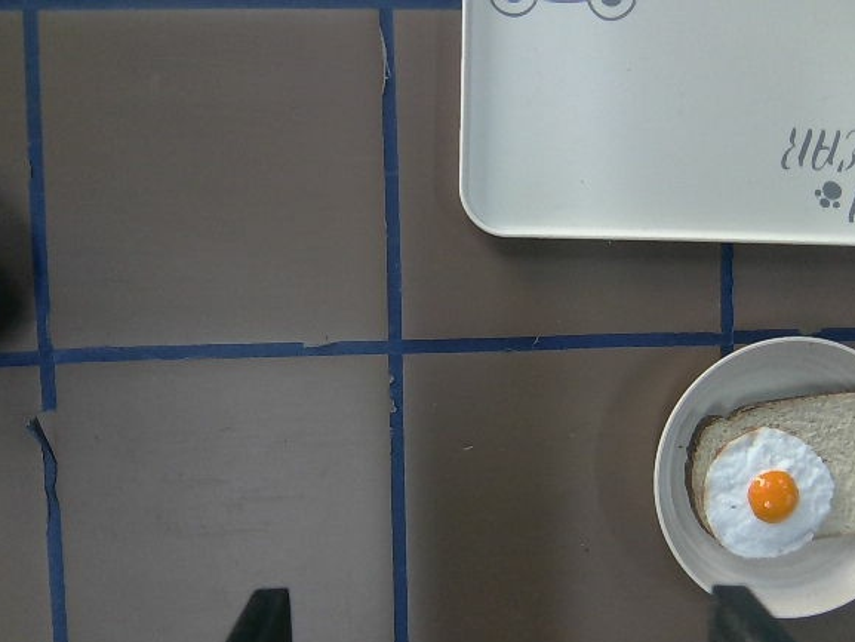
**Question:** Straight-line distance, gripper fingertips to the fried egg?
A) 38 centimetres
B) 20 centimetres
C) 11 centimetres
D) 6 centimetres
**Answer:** A) 38 centimetres

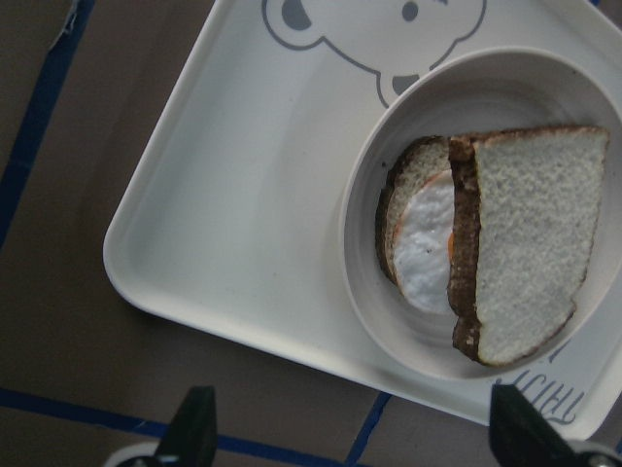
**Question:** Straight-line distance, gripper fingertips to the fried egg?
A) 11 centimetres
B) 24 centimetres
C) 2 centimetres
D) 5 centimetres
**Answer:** A) 11 centimetres

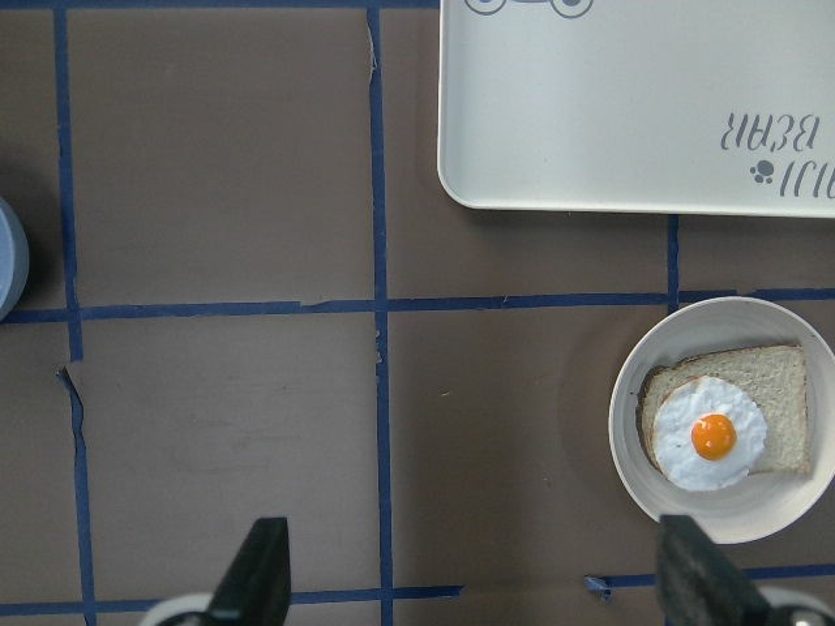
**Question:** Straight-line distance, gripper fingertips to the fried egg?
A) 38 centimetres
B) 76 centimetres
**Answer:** A) 38 centimetres

